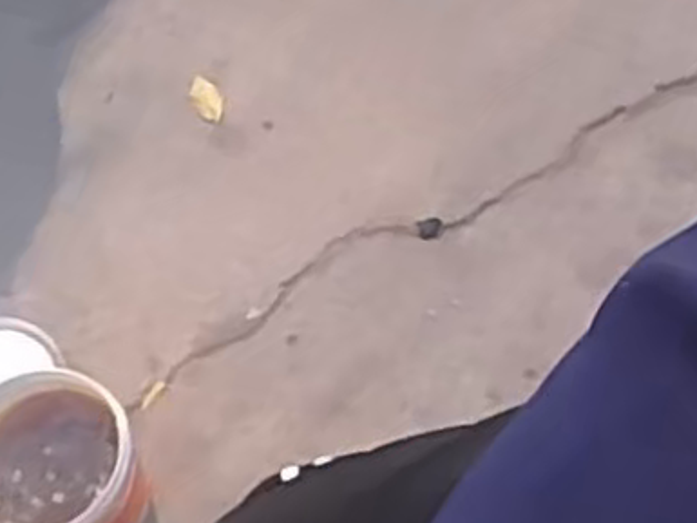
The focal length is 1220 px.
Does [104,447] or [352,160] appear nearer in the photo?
[104,447]

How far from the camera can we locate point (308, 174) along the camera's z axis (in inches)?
43.49

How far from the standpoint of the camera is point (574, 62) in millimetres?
1122

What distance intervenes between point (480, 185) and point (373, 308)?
0.147 metres

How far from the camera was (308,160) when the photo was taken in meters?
1.112

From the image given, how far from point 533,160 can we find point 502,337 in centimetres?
17.4

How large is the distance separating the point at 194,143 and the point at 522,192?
30.0cm

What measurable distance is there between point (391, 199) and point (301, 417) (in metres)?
0.207

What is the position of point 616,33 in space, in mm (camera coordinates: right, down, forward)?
(255, -217, 1136)

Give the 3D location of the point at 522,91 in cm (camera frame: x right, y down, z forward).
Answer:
(16.1, -15.8, 112.3)

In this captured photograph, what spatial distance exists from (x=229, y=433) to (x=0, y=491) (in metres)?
0.180

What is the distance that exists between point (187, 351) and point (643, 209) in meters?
0.412

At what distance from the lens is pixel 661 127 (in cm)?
110.0

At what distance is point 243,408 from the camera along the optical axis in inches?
40.01

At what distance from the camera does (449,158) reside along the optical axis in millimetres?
1100

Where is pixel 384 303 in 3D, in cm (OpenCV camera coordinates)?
(3.1, 3.5, 104.0)

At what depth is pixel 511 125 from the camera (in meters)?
1.103

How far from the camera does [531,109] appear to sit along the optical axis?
3.634 ft

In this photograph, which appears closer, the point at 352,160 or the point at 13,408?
the point at 13,408

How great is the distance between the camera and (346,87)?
1156 mm

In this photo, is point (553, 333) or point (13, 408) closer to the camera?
point (13, 408)
